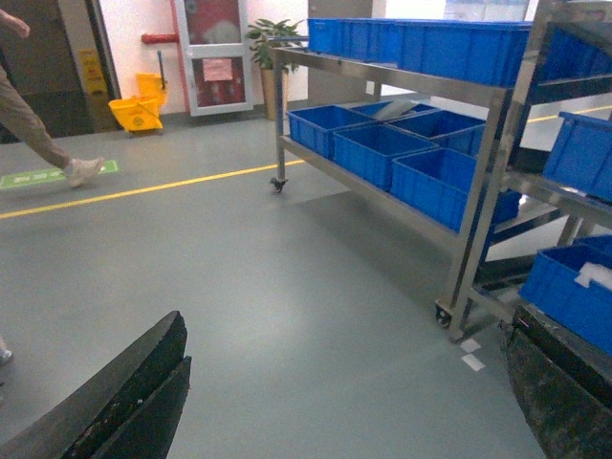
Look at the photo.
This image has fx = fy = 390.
depth order the point at (391, 208) vs the point at (30, 414) - farther: the point at (391, 208)
camera depth of the point at (76, 407): 0.068 m
nearer of the point at (457, 92) and the point at (401, 144): the point at (457, 92)
